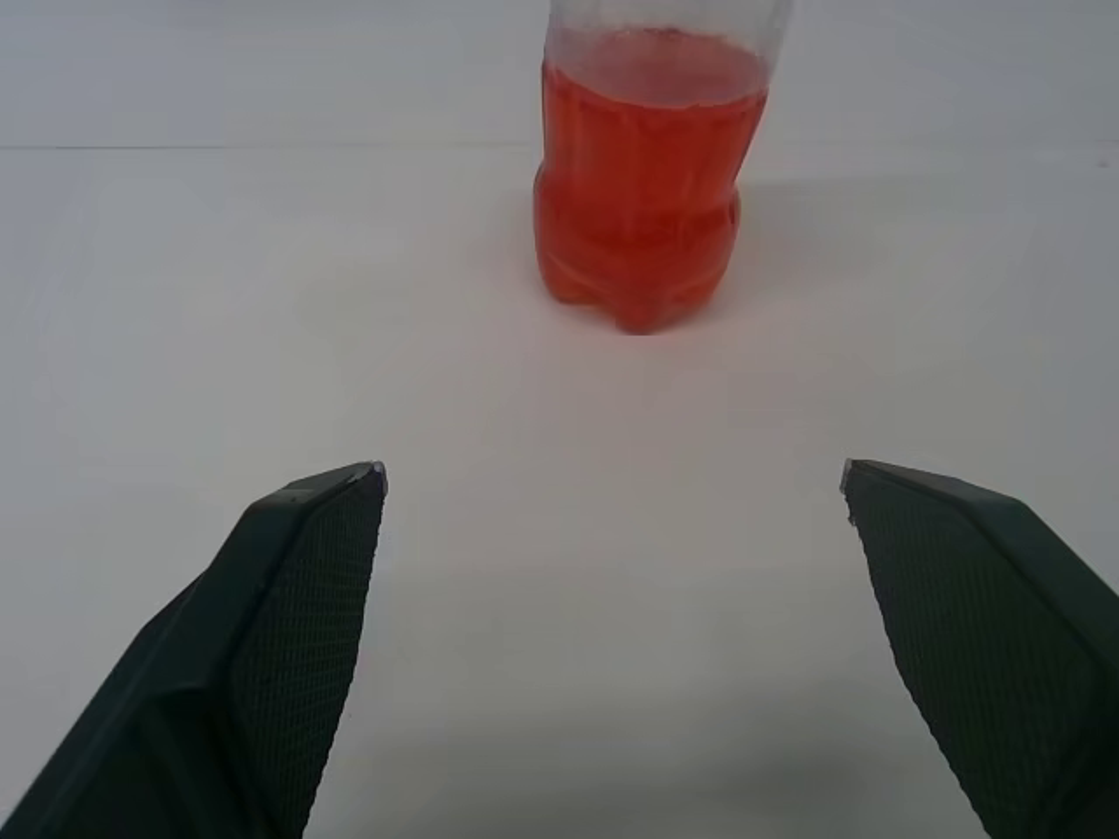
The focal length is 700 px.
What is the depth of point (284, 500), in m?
0.08
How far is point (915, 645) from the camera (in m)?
0.08
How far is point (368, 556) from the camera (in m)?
0.10
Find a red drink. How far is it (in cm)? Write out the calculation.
Pixel: (646, 184)
Edge pixels: (543, 155), (740, 168)
Apparent size = √((740 − 543)² + (168 − 155)²) = 197 px
Real size ≈ 5.5 cm
Distance = focal length × real size ÷ apparent size = 700 × 5.5 ÷ 197 = 19.5 cm
